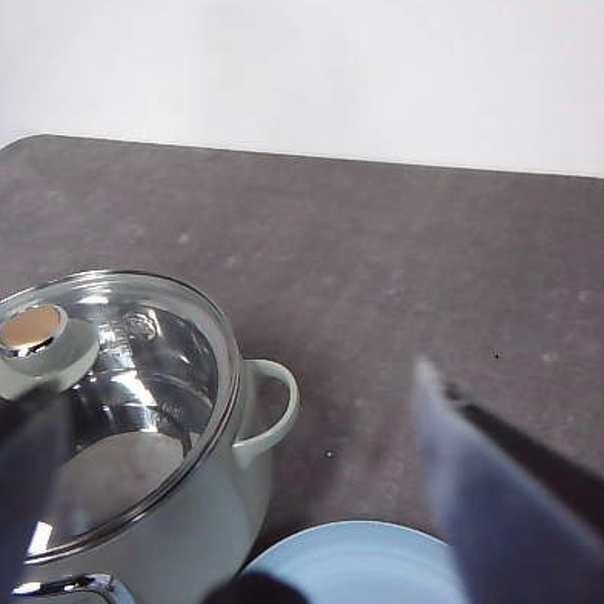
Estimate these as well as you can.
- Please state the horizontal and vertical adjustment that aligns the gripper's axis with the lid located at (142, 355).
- Left: 79 millimeters, down: 193 millimeters.
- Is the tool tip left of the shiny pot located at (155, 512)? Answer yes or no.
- No.
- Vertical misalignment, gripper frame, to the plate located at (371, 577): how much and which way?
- Down: 282 millimeters.
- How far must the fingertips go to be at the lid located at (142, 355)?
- 418 millimeters.
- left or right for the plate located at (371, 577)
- Right.
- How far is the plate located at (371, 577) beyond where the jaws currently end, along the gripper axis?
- 230 millimeters.
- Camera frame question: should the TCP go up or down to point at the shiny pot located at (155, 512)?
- Down.
